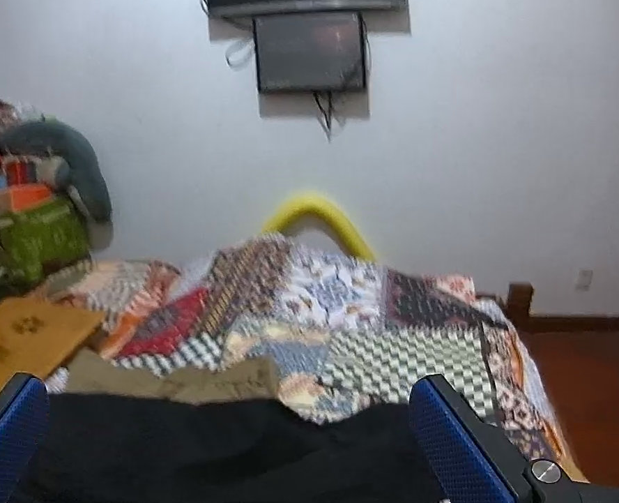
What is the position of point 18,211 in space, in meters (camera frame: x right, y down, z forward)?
(-1.081, -0.158, 1.349)

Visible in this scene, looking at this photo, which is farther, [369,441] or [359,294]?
[359,294]

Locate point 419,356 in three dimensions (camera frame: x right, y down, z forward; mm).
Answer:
(184, 166, 673)

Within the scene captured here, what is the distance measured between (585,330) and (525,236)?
1.970 ft

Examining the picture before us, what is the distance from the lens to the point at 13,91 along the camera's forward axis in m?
1.61

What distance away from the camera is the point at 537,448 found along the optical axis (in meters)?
0.45

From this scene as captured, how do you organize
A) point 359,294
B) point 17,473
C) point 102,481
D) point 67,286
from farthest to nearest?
1. point 67,286
2. point 359,294
3. point 102,481
4. point 17,473

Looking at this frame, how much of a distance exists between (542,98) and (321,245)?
42.59 inches

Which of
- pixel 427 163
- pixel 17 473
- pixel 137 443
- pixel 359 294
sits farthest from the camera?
pixel 427 163

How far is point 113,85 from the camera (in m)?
1.58

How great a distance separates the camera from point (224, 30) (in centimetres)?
147.2

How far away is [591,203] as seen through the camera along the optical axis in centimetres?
153.2

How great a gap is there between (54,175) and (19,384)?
175.2 centimetres

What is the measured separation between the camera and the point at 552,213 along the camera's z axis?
157.2 centimetres

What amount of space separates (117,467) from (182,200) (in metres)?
1.45

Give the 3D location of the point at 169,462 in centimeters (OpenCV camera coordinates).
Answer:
(-13.7, 21.8, 39.0)

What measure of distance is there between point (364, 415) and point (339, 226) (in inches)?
46.81

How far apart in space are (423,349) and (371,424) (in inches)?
8.81

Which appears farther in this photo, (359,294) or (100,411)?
(359,294)

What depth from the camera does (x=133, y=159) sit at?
1.68m

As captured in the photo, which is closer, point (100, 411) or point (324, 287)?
point (100, 411)

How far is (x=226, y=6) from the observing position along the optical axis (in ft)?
4.53

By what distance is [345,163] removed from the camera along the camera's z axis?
160.6cm
